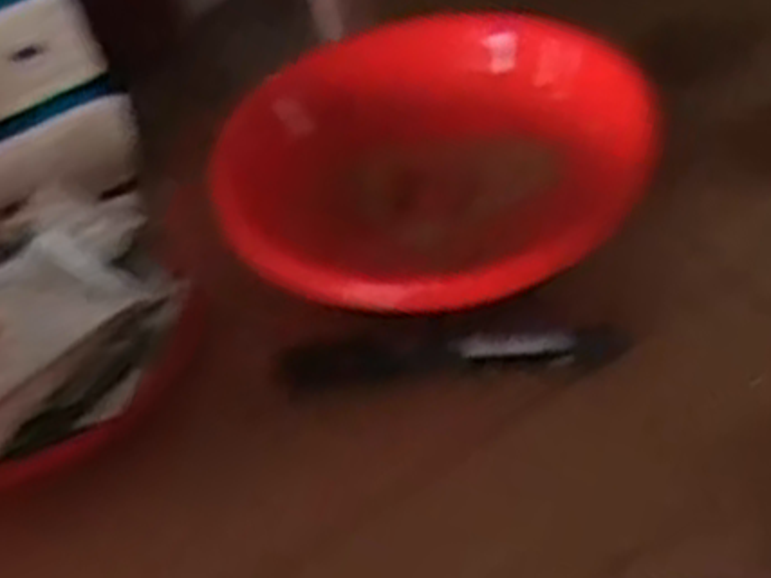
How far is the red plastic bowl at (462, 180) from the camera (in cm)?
64.2
